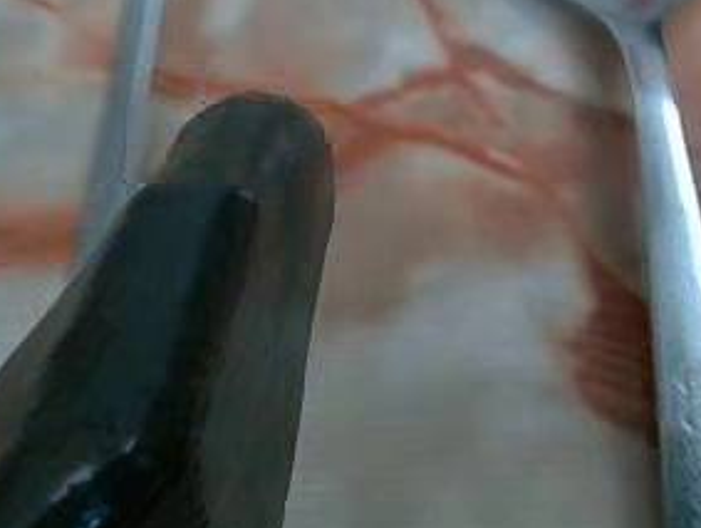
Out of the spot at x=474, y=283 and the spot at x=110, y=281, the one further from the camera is the spot at x=474, y=283.
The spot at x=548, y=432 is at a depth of 11cm.
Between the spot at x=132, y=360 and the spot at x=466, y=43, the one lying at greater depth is the spot at x=466, y=43.
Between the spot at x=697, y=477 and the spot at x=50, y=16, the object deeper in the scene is the spot at x=50, y=16.
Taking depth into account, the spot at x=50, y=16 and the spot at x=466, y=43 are 6cm apart.
